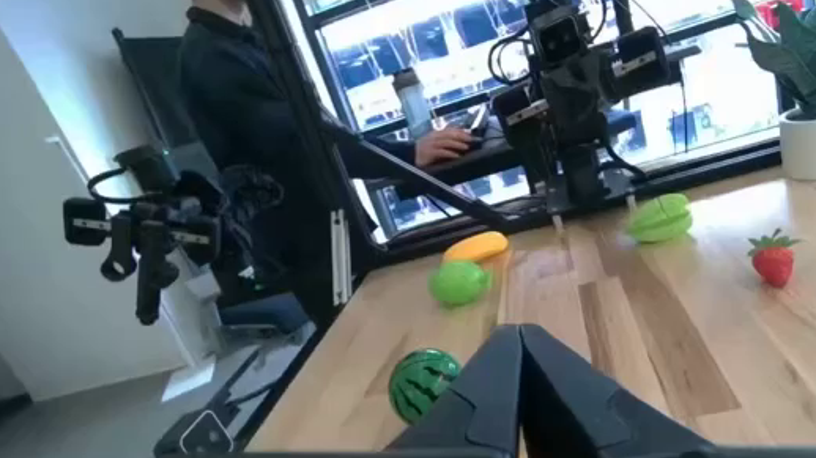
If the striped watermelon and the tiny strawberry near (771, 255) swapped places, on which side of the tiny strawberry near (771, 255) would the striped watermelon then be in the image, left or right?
right
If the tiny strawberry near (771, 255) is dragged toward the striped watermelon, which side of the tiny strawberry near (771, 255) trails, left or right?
right
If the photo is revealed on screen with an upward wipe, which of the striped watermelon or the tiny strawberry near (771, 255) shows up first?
the striped watermelon
